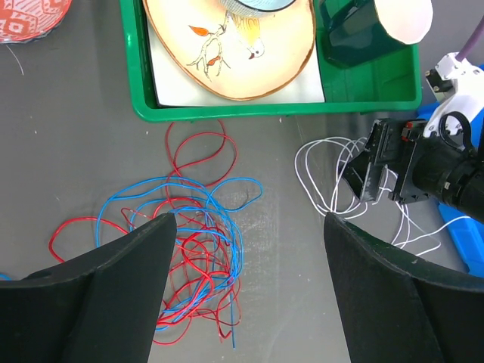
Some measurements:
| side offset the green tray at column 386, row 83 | 20.3 cm right |
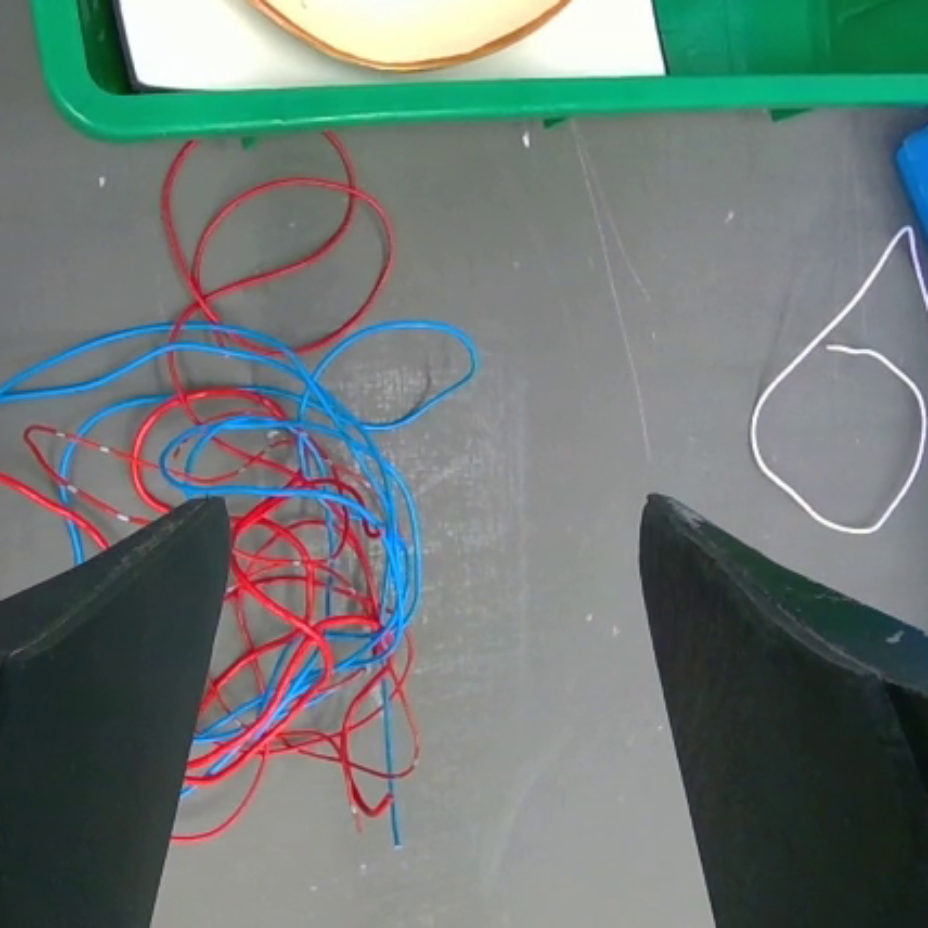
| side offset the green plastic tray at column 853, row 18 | 19.9 cm right |
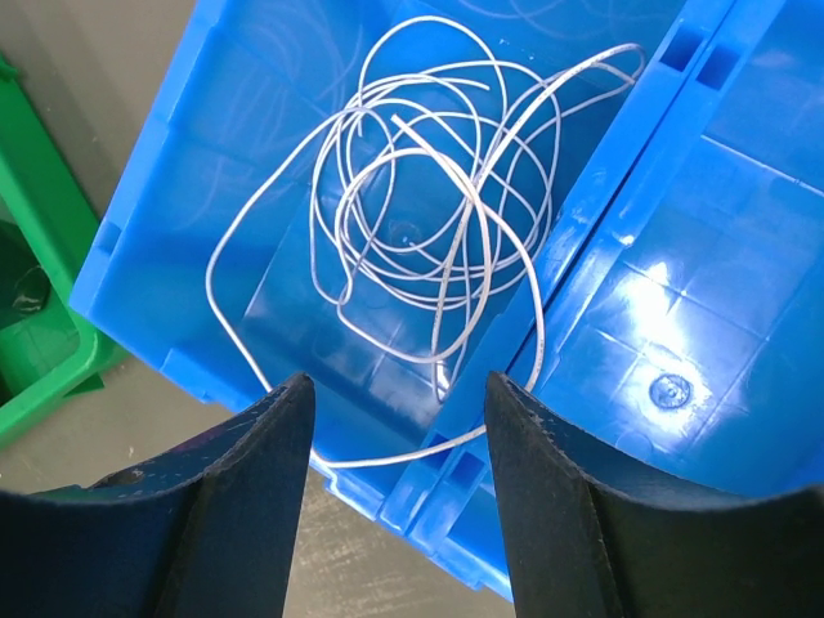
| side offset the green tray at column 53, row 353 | 23.0 cm left |
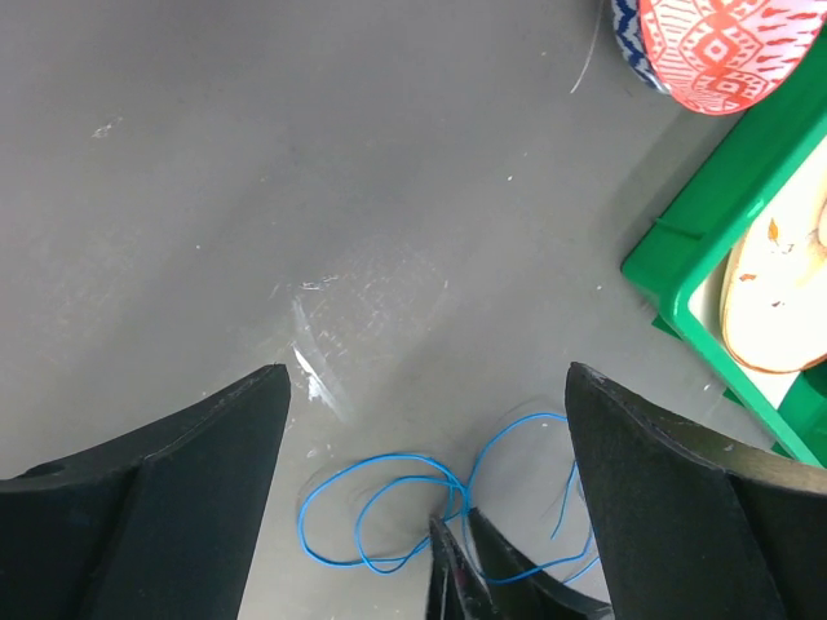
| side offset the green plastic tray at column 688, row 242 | 15.4 cm right |
